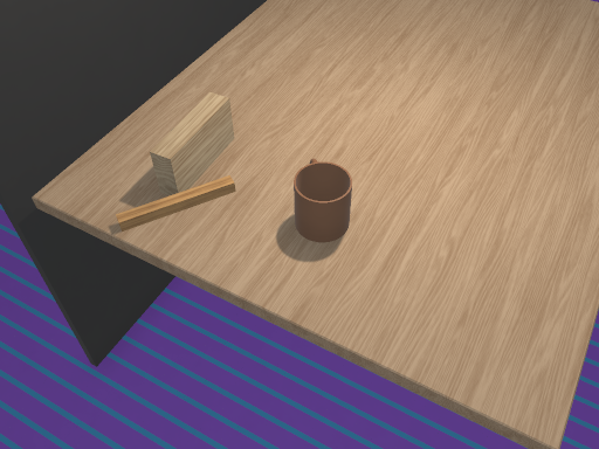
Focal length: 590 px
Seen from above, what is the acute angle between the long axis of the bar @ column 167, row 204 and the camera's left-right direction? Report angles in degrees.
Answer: 27
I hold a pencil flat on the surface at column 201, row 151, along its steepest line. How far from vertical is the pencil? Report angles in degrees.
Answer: 0
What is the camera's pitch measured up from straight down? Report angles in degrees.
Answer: 42
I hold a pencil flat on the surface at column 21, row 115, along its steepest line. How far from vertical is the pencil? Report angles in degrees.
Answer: 0
